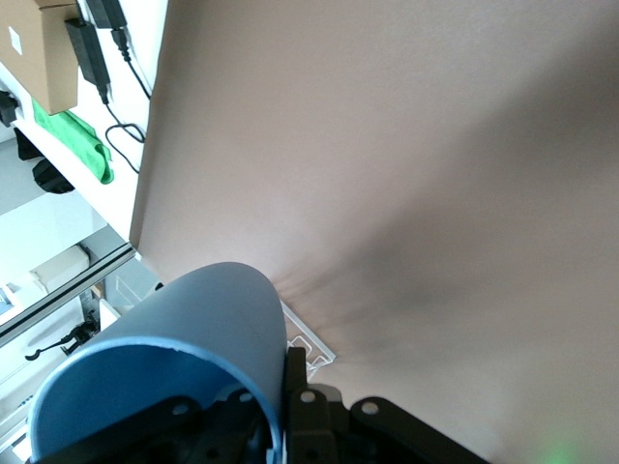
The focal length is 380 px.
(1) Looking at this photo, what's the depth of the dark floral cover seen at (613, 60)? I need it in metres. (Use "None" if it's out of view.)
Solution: None
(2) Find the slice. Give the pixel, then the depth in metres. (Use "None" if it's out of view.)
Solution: None
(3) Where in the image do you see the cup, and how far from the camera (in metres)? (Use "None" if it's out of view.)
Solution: (185, 349), 0.110 m
